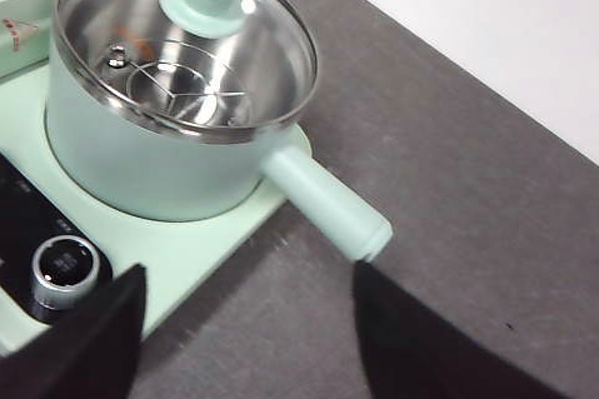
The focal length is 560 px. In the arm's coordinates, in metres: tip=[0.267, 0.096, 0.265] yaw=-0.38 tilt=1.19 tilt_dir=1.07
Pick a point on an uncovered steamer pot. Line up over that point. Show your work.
Uncovered steamer pot: at (184, 63)
Spot straight below the gripper: below the picture
Offset right in the picture ≈ -0.008 m
Offset up in the picture ≈ 0.244 m
Picture right, in the arm's axes = (cos(yaw), sin(yaw)) = (cos(-0.38), sin(-0.38)) = (0.929, -0.371)
Picture up, in the arm's axes = (-sin(yaw), cos(yaw)) = (0.371, 0.929)
Move = offset right × picture right + offset up × picture up = -0.008 × (0.929, -0.371) + 0.244 × (0.371, 0.929) = (0.083, 0.230) m
New position = tip + move = (0.267, 0.096) + (0.083, 0.230) = (0.350, 0.326) m
Length of the move = √(0.083² + 0.230²) = 0.245 m
Already lined up (within 0.02 m)? 0.245 ≥ 0.02, so no
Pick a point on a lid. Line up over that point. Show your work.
Lid: at (173, 9)
Spot straight below the gripper: below the picture
Offset right in the picture ≈ -0.025 m
Offset up in the picture ≈ 0.214 m
Picture right, in the arm's axes = (cos(yaw), sin(yaw)) = (cos(-0.38), sin(-0.38)) = (0.929, -0.371)
Picture up, in the arm's axes = (-sin(yaw), cos(yaw)) = (0.371, 0.929)
Move = offset right × picture right + offset up × picture up = -0.025 × (0.929, -0.371) + 0.214 × (0.371, 0.929) = (0.056, 0.208) m
New position = tip + move = (0.267, 0.096) + (0.056, 0.208) = (0.323, 0.304) m
Length of the move = √(0.056² + 0.208²) = 0.215 m
Already lined up (within 0.02 m)? 0.215 ≥ 0.02, so no
